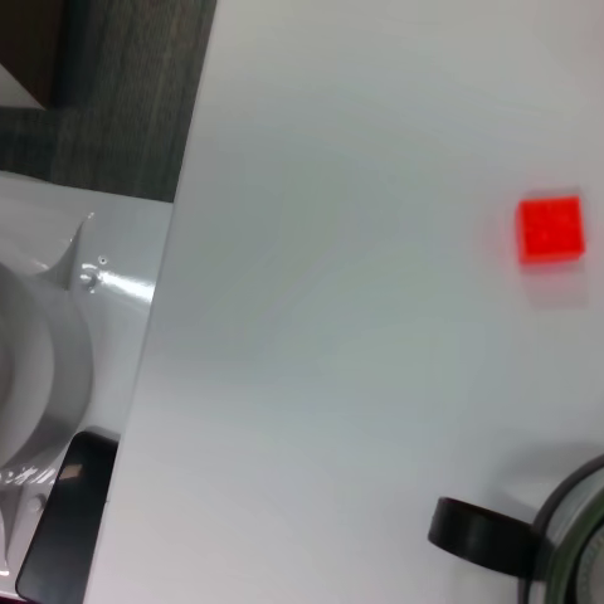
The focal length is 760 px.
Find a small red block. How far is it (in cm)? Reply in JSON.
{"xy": [551, 229], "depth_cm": 20.9}
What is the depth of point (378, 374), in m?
0.218
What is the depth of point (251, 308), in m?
0.222
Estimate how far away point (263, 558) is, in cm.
21.1
